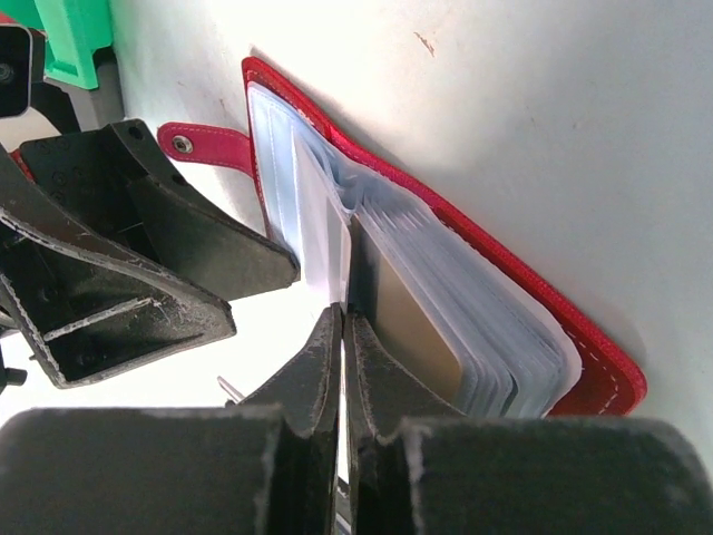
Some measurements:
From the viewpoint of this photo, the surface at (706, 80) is 6 cm away.
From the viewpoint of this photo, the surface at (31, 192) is 18 cm away.
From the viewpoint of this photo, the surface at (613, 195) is 8 cm away.
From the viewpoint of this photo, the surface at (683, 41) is 6 cm away.
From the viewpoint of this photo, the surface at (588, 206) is 8 cm away.
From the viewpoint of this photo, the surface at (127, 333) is 19 cm away.
